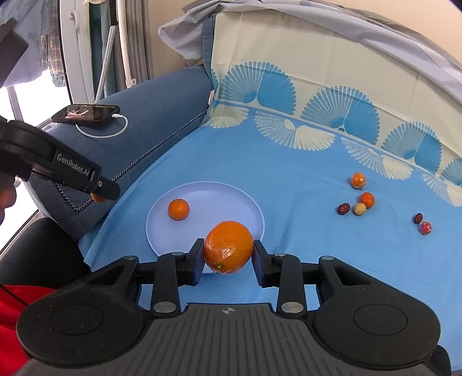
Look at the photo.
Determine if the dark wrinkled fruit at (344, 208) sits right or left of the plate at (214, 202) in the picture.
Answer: right
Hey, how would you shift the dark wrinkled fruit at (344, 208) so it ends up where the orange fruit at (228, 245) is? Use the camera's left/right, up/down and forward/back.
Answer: left 23.5 cm, down 0.2 cm and back 27.4 cm
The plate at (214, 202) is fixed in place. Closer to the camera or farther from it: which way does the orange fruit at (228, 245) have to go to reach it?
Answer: farther
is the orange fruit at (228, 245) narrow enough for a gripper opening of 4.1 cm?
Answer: yes
